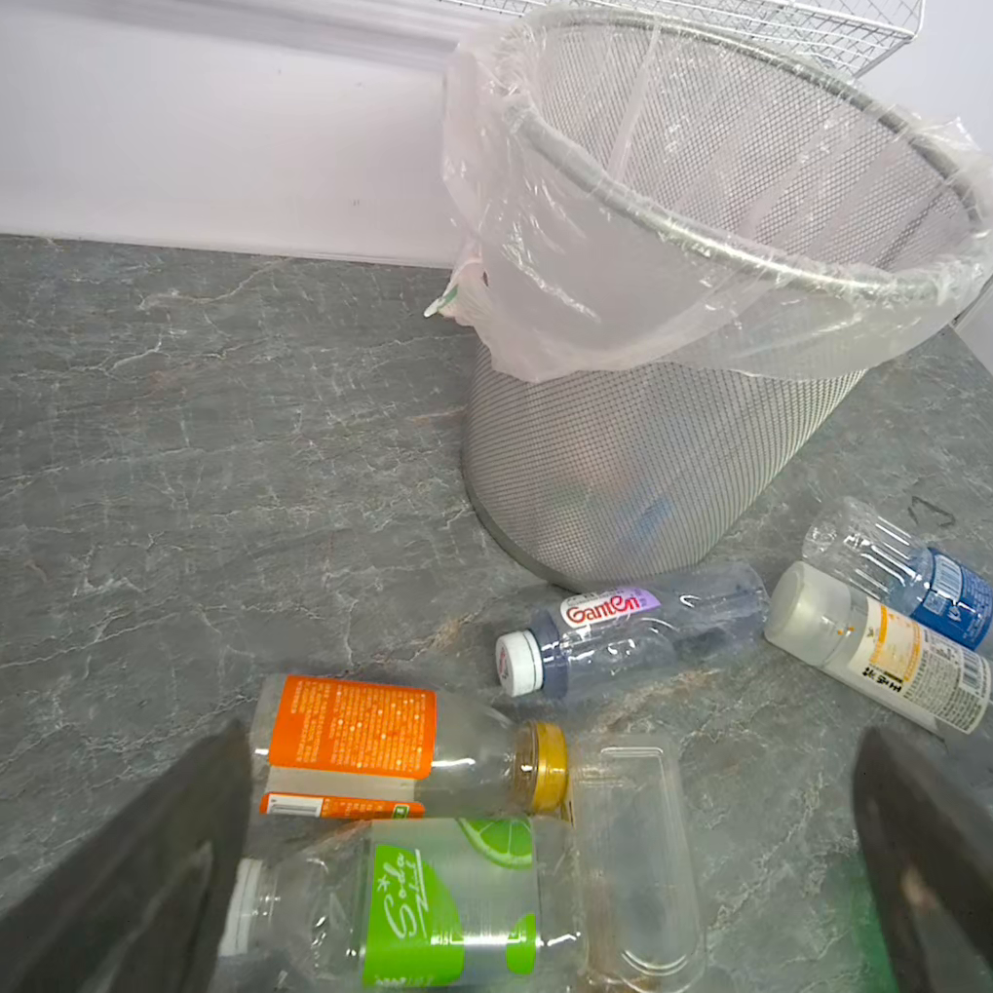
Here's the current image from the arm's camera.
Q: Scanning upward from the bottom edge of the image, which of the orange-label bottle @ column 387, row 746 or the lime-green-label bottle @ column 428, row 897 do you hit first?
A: The lime-green-label bottle
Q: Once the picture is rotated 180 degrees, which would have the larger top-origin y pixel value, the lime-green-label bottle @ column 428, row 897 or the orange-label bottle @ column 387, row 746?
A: The orange-label bottle
